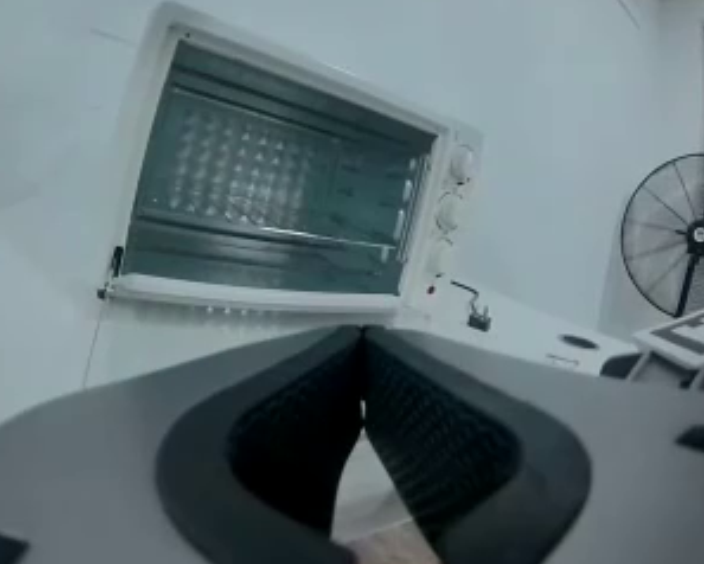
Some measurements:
Q: Now determine: the surface at 439,382 or the surface at 484,100, which is farther from the camera?
A: surface at 484,100
Q: Need to know if the surface at 496,309 is further from the camera than the surface at 352,257.
A: yes
Q: Tell me the distance from the viewpoint to the surface at 425,126. (in centimetres)
A: 38.6
Q: Which has the larger distance to the camera, the surface at 548,259 or the surface at 176,15?
A: surface at 548,259
